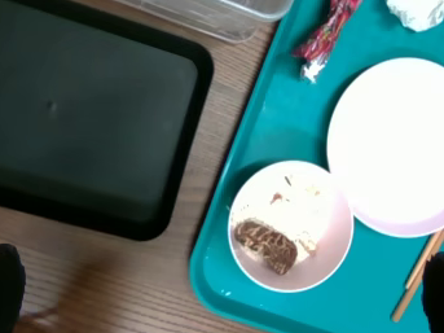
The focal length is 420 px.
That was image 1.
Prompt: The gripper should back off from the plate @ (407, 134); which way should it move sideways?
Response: Left.

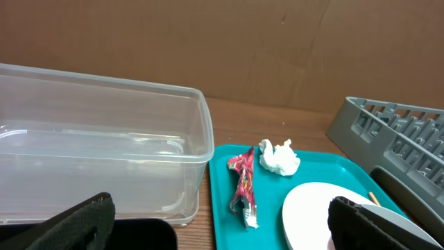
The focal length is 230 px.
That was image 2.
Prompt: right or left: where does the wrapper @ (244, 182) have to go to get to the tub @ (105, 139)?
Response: Left.

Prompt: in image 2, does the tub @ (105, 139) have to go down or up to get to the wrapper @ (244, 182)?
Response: Down.

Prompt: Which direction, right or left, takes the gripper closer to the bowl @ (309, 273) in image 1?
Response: Right.

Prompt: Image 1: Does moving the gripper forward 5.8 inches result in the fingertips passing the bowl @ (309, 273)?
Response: No.

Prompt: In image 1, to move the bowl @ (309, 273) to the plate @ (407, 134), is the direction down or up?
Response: Up.

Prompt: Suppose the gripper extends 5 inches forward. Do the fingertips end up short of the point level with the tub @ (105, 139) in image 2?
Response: Yes.

